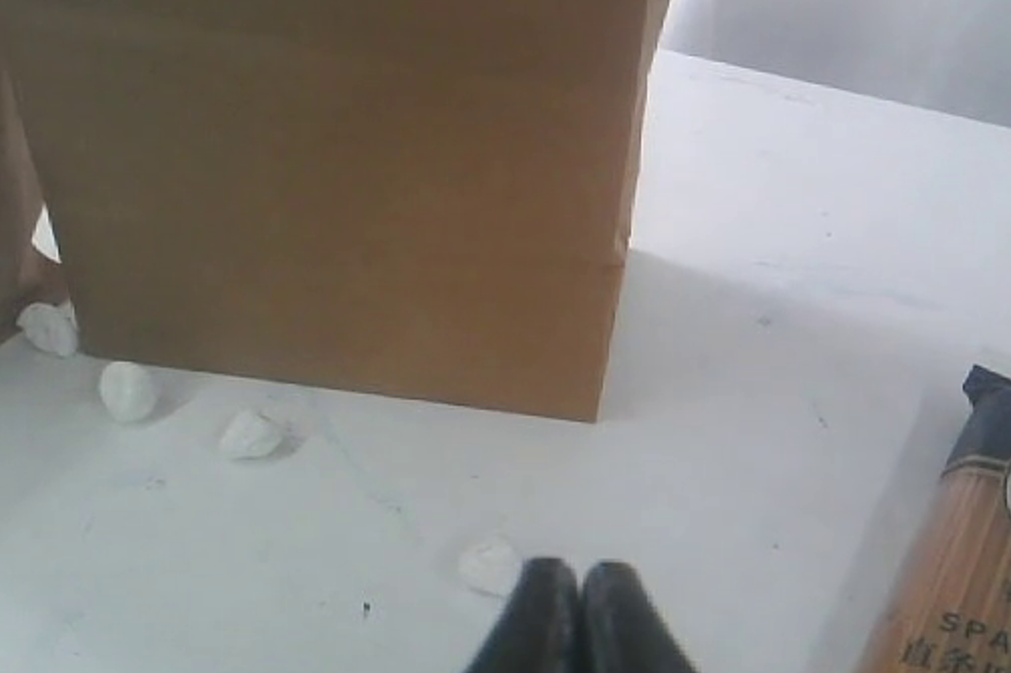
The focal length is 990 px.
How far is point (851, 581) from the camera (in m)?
0.338
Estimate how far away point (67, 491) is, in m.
0.345
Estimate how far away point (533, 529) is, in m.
0.346
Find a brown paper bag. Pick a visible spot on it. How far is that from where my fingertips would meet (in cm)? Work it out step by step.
Where the fingertips would meet: at (570, 635), depth ≈ 12.0 cm
Brown paper bag: at (338, 161), depth ≈ 32.7 cm
Forward = object depth − fingertip depth = 32.7 − 12.0 = 20.7 cm
Right of the fingertips ≈ -7.7 cm
Down from the fingertips ≈ -10.1 cm
Straight-line distance = √(forward² + right² + down²) = √(20.7² + (-7.7)² + (-10.1)²) = 24.3 cm
